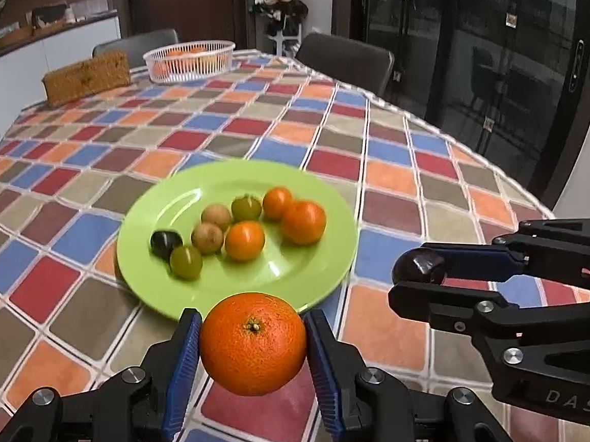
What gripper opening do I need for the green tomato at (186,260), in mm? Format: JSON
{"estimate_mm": 27}

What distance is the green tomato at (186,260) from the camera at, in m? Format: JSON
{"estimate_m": 0.244}

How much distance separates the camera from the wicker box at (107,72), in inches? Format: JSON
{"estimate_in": 28.3}

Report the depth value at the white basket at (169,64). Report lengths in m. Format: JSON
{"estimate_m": 0.726}

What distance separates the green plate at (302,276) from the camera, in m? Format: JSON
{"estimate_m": 0.245}

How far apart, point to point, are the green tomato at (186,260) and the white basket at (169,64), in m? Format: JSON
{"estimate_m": 0.701}

